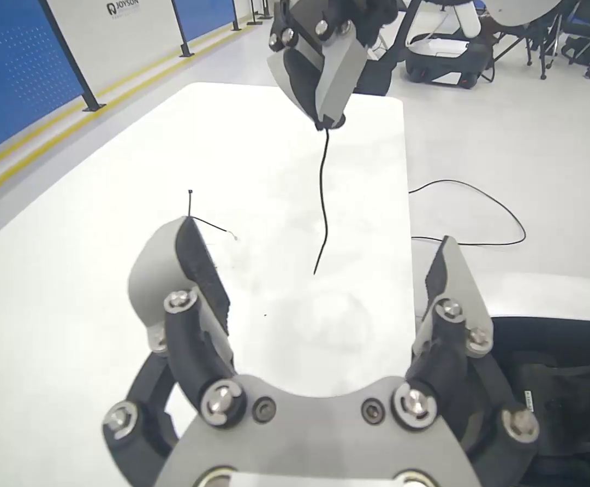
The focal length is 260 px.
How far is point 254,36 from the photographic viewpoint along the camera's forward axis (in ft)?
11.327

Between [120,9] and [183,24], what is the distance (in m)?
0.819

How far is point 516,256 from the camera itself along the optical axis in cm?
95.4

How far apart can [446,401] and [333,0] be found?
0.593 ft

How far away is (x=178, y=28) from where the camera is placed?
2659 mm

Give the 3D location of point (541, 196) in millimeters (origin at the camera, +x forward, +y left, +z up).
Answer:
(1147, -1217, 228)

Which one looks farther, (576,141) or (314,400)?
(576,141)

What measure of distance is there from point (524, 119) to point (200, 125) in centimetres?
222.1

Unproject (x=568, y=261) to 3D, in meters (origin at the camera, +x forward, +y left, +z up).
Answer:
(0.908, -1.084, -0.078)

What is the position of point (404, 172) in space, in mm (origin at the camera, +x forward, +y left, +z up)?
(426, -186, 121)

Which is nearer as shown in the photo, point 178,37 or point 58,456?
point 58,456

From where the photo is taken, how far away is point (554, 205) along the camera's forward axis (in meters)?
1.098

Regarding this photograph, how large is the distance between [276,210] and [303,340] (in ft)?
0.634

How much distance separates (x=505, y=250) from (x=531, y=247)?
0.399ft

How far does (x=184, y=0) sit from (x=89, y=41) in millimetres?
1350

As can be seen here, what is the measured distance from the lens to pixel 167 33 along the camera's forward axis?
8.412 feet

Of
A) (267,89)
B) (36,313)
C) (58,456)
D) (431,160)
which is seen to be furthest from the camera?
(431,160)

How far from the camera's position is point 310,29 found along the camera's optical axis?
0.149 meters

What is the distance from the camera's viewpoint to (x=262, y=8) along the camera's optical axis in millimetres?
3832

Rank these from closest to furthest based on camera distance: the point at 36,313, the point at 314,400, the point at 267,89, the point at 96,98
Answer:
1. the point at 314,400
2. the point at 36,313
3. the point at 267,89
4. the point at 96,98

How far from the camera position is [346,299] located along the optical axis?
296mm

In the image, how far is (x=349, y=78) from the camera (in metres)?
0.143

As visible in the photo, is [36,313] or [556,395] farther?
[556,395]
